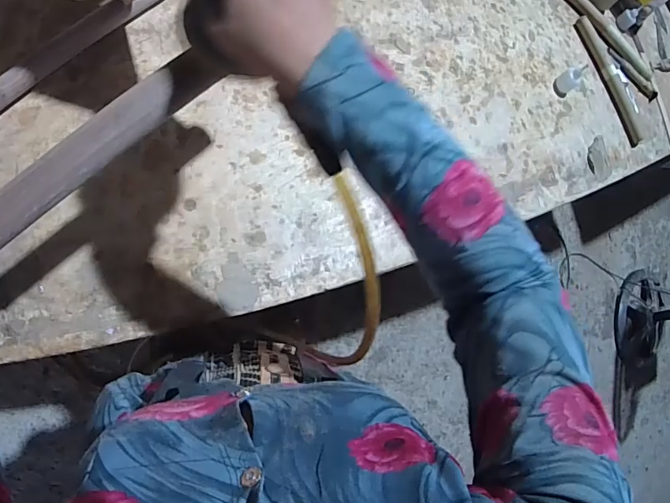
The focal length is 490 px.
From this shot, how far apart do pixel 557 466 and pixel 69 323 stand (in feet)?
1.79

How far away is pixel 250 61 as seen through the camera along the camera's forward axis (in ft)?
0.97

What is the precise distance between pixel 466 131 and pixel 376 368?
848mm

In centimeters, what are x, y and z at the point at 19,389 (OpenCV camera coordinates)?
(-82.6, 41.4, 109.8)

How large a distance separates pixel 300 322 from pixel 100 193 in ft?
2.68

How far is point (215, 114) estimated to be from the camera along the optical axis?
2.054ft

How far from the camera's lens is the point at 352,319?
1.45 metres

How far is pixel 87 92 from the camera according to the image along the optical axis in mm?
586

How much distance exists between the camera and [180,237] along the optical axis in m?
0.59

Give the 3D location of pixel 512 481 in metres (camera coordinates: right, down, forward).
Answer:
(0.103, 0.120, 0.227)

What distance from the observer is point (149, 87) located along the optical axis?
360 millimetres

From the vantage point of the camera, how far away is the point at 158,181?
0.60 metres

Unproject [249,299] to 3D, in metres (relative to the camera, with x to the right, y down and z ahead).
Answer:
(-0.106, 0.060, 0.607)

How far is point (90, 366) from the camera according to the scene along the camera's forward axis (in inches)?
45.86

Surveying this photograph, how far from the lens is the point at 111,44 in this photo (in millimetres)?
604
